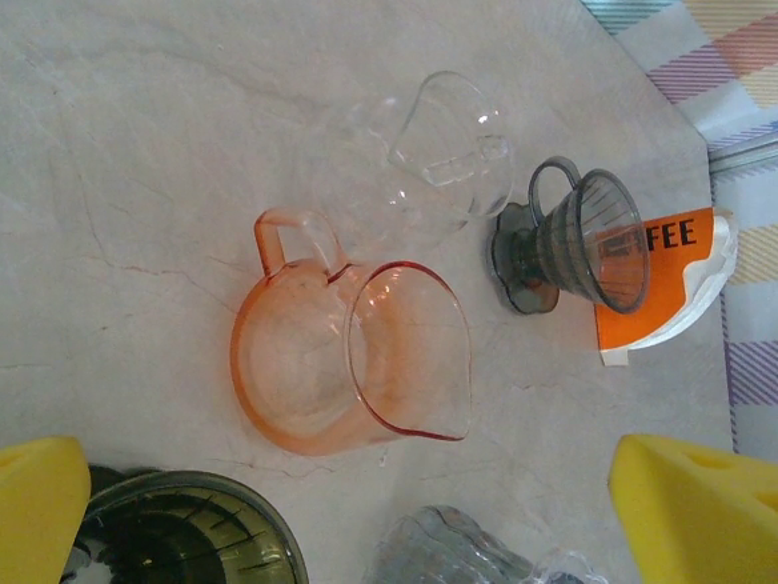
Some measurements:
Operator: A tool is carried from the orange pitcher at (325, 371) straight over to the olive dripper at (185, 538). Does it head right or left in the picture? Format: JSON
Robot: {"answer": "left"}
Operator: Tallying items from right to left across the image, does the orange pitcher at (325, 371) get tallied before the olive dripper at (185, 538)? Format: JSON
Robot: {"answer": "yes"}
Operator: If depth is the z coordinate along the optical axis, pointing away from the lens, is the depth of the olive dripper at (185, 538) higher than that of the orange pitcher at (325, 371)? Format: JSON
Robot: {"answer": "no"}
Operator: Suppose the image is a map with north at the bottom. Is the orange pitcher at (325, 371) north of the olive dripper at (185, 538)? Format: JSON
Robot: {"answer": "no"}
